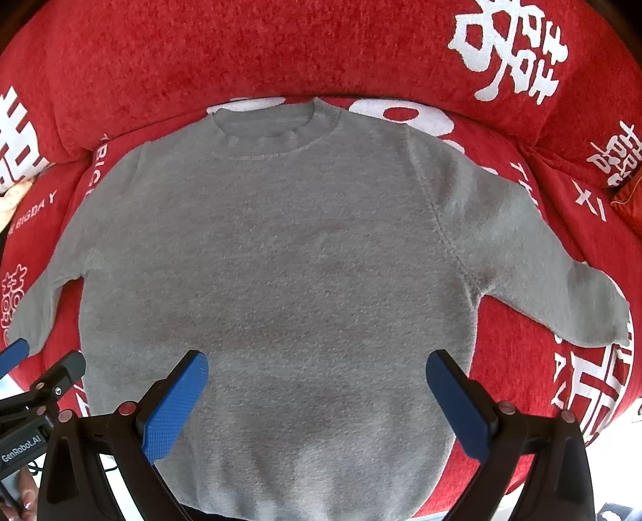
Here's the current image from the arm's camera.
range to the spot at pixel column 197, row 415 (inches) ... 6.9
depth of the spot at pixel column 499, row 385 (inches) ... 7.3
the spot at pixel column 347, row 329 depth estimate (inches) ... 7.7
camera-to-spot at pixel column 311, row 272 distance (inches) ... 8.3
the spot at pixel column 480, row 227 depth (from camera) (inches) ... 8.5
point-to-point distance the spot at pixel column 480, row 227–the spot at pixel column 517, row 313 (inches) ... 3.8
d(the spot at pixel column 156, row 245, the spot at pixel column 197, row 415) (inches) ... 6.5
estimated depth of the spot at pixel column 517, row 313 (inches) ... 8.0
